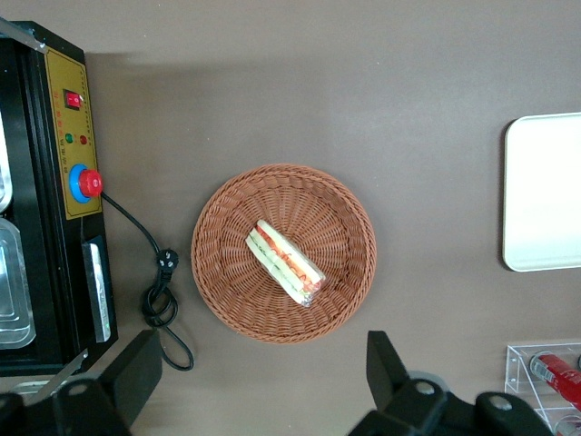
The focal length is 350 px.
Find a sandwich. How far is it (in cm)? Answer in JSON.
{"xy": [284, 262], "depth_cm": 51.8}
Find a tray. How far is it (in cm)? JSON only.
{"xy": [542, 193], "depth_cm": 60.0}
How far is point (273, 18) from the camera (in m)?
0.553
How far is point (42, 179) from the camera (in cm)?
45.5
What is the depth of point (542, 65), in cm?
56.9
